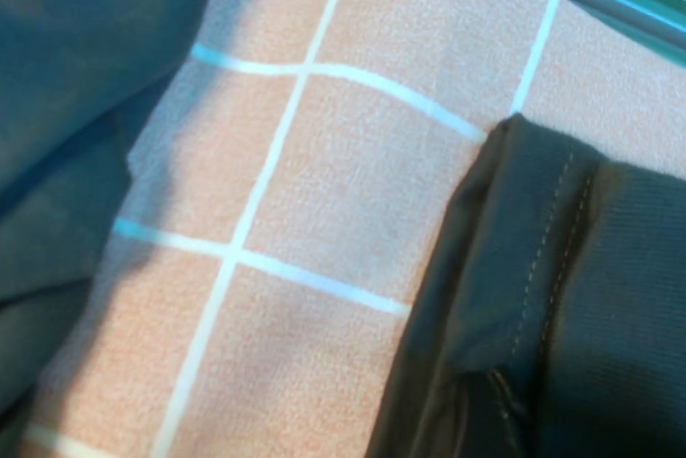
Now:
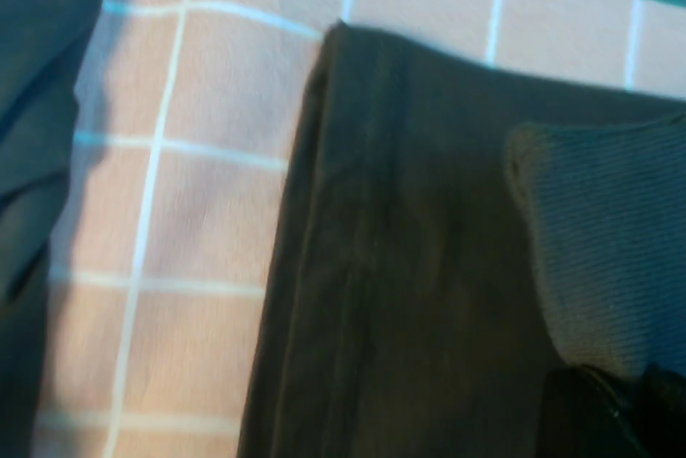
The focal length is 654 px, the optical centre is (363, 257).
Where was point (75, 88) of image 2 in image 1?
[129, 156]
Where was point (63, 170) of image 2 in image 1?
[85, 276]
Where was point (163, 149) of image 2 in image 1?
[239, 266]
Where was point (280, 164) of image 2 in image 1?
[397, 309]
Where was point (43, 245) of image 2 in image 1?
[26, 390]
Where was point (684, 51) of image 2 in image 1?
out of view
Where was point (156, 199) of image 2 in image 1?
[214, 336]
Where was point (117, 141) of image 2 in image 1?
[174, 242]
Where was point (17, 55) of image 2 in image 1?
[55, 96]
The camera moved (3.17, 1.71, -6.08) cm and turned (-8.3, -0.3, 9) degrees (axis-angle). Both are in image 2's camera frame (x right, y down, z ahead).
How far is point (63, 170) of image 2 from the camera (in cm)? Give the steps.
In image 1: (85, 276)
Lens distortion: small
Without the rotation = (85, 276) rotated by (8.3, 0.3, -9) degrees = (88, 225)
Shift in y = 225 − 170 = 55 px
Pixels from centre = 225 − 257 = -32 px
Depth = (focal length × move down − pixels from centre × move ahead) / shift = (654 × 1.71 − (-32) × (-6.08)) / 55 = (1118.34 − 194.56) / 55 = 923.78 / 55 = 16.8 cm
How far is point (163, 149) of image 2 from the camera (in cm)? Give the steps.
In image 1: (239, 266)
Lens distortion: small
Without the rotation = (239, 266) rotated by (8.3, 0.3, -9) degrees = (237, 190)
Shift in x = 237 − 163 = 74 px
Pixels from centre = 237 − 363 = -126 px
Depth = (focal length × move right − pixels from centre × move ahead) / shift = (654 × 3.17 − (-126) × (-6.08)) / 74 = (2073.18 − 766.08) / 74 = 1307.1 / 74 = 17.7 cm
